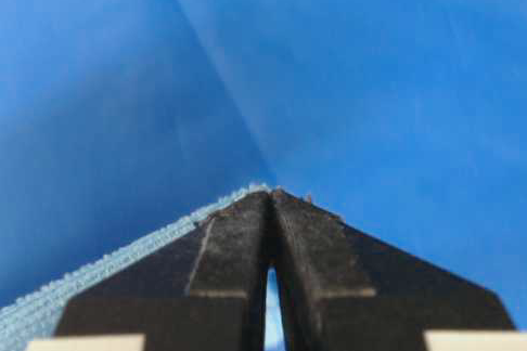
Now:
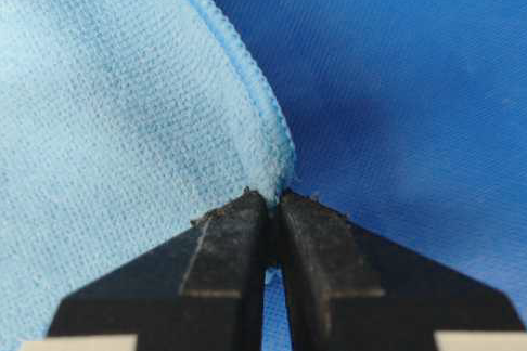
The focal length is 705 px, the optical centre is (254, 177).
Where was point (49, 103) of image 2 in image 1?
hidden
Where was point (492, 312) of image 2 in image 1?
on the gripper
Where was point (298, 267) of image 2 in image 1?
on the gripper
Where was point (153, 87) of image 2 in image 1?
hidden
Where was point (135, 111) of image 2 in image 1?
hidden
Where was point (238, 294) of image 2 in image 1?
on the gripper
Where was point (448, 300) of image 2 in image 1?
on the gripper
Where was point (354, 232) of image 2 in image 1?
on the gripper
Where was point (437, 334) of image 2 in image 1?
on the gripper
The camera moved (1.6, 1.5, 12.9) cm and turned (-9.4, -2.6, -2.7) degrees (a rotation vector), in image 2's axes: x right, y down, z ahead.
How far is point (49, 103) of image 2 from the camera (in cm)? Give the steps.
In image 1: hidden, so can't triangulate
Estimated depth ≈ 17.9 cm
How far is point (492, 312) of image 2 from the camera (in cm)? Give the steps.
In image 1: it moves with the camera, so can't triangulate
Estimated depth ≈ 8.0 cm
